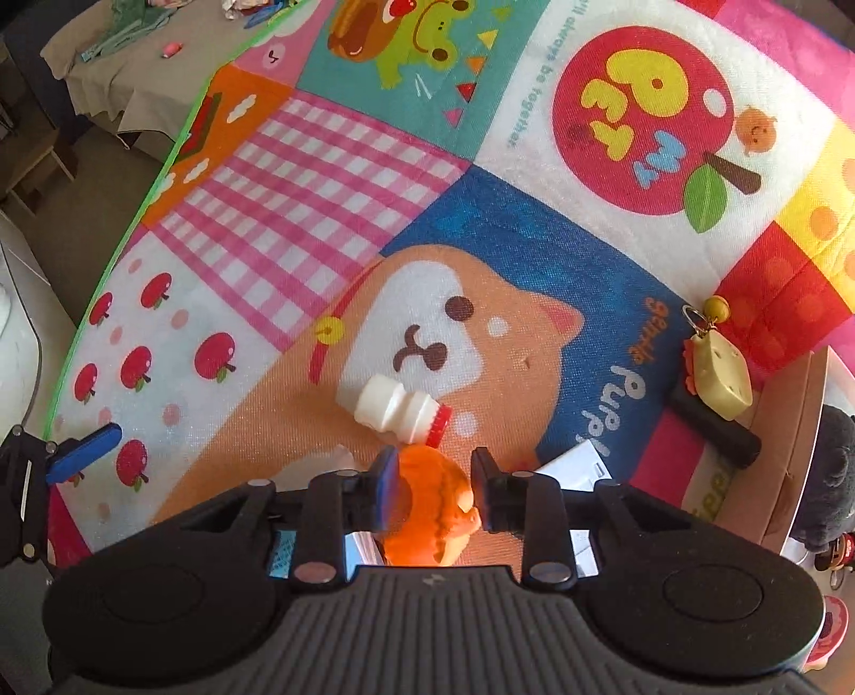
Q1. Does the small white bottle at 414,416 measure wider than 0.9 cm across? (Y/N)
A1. Y

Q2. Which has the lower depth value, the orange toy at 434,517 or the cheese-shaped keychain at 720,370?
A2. orange toy

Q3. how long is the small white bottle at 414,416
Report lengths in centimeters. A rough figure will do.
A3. 4

